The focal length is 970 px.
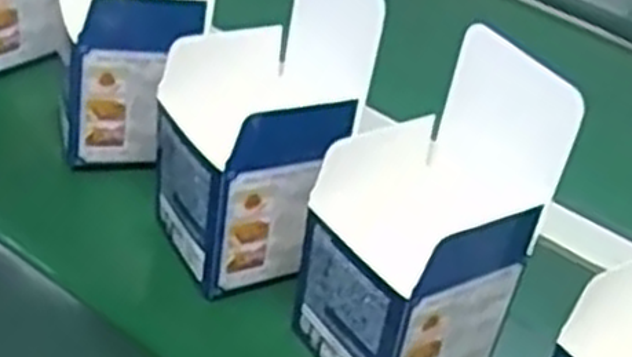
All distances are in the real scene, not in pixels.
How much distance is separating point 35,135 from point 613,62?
0.464 metres

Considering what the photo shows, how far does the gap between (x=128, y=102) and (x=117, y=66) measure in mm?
26

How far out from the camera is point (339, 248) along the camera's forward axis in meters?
0.489

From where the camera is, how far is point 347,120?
1.725ft

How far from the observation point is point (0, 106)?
70.7 centimetres

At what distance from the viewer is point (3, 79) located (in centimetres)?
70.2

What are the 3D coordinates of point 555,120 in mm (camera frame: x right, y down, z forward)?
(112, -27, 453)

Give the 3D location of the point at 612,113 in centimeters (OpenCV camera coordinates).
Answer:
(22.9, -5.0, 75.1)

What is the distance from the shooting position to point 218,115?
1.905ft

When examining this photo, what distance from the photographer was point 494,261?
47.6cm

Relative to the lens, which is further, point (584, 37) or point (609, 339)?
point (584, 37)

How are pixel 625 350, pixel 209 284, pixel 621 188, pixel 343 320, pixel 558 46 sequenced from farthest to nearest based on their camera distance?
pixel 558 46 > pixel 621 188 > pixel 209 284 > pixel 343 320 > pixel 625 350

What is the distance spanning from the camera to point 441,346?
49.6 centimetres

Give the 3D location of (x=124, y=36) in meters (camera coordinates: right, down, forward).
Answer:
(-0.115, -0.086, 0.589)

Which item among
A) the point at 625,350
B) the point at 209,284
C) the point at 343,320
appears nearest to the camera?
the point at 625,350

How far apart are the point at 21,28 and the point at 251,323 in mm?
288

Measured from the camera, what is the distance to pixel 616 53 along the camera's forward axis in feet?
2.678

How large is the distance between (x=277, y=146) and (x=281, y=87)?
0.083 m

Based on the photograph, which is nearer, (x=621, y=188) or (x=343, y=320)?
(x=343, y=320)

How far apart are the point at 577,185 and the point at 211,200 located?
0.279 m

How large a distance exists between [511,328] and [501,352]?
0.015m

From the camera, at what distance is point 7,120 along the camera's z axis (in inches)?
27.61

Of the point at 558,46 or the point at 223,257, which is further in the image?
the point at 558,46
